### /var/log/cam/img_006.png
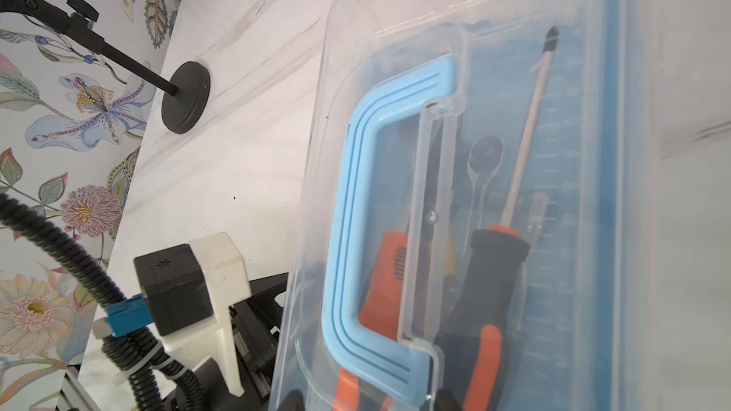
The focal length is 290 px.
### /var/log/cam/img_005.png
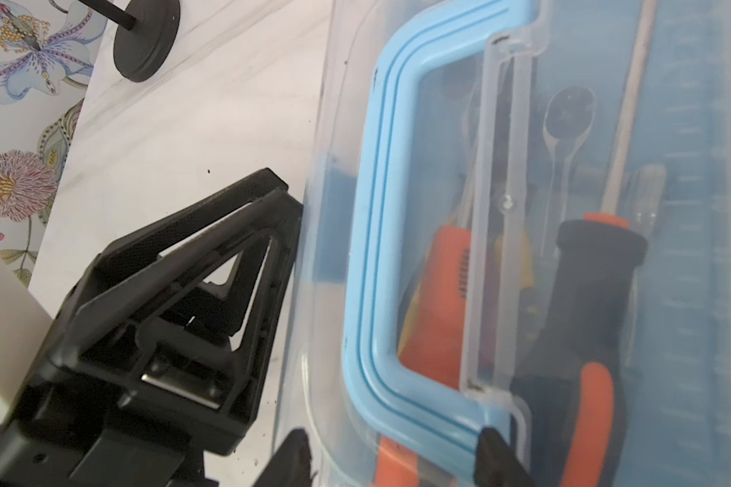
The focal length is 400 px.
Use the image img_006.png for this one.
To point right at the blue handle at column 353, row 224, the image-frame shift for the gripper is up.
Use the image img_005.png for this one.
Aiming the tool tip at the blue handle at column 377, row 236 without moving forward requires 0.3 cm to the left and 2.5 cm up.
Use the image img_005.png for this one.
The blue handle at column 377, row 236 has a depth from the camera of 13.4 cm.
